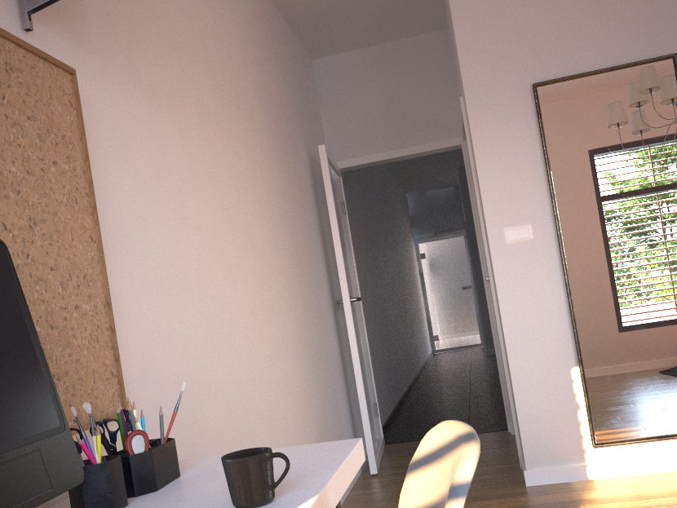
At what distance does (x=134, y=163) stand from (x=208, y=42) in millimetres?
1090

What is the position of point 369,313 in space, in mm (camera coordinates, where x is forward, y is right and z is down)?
(6137, 260, 508)

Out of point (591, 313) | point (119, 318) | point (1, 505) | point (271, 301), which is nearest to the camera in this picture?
point (1, 505)

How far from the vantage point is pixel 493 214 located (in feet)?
12.3

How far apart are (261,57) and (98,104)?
6.75 ft

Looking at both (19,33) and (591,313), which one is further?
(591,313)

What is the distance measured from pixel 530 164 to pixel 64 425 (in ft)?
10.0

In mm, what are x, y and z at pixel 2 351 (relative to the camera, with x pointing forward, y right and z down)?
(1052, -497, 145)

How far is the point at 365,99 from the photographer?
212 inches

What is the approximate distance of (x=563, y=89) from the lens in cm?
371

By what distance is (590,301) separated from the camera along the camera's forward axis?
3.63 meters

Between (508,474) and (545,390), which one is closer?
(545,390)

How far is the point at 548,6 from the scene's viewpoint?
376cm

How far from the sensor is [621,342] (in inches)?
141

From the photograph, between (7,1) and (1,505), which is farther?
(7,1)

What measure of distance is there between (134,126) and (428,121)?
345cm

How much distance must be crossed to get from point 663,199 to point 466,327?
31.2 feet

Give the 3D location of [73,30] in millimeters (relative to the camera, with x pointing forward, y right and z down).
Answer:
(1875, -678, -571)

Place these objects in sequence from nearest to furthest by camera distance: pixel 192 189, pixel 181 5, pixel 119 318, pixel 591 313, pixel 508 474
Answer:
pixel 119 318 → pixel 192 189 → pixel 181 5 → pixel 591 313 → pixel 508 474

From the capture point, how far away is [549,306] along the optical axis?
12.1ft

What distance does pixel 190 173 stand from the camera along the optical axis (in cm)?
252

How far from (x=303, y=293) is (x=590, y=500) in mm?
1735

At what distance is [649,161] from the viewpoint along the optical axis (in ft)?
11.9
